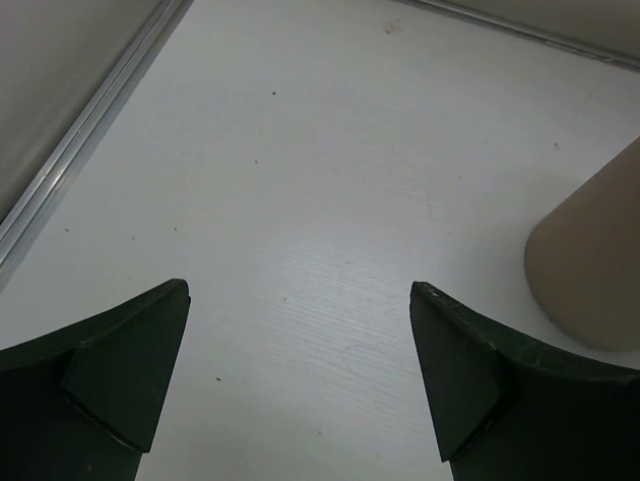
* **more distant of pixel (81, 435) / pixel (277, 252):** Pixel (277, 252).
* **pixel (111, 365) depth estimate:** 9.4 cm.
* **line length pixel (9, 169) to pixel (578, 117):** 67.9 cm.
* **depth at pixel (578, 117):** 51.1 cm.
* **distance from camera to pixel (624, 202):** 27.7 cm.
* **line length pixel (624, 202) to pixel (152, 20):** 57.3 cm.
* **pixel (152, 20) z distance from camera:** 53.3 cm.
